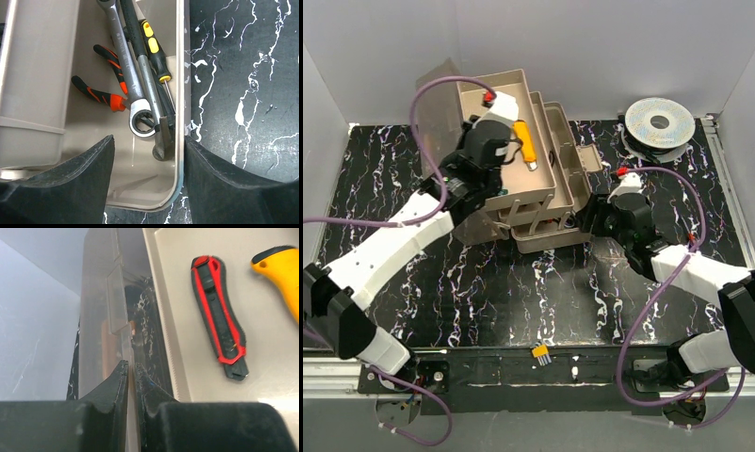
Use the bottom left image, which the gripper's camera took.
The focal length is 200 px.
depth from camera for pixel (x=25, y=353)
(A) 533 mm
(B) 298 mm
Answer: A
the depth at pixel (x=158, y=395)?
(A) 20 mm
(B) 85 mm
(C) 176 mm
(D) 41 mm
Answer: B
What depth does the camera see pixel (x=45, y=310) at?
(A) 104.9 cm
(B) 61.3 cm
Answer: B
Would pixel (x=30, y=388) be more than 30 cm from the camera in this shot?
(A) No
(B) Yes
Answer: B
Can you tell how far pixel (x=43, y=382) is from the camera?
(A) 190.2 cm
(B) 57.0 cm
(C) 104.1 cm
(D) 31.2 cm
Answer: B
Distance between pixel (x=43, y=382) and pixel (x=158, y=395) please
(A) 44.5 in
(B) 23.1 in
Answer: B
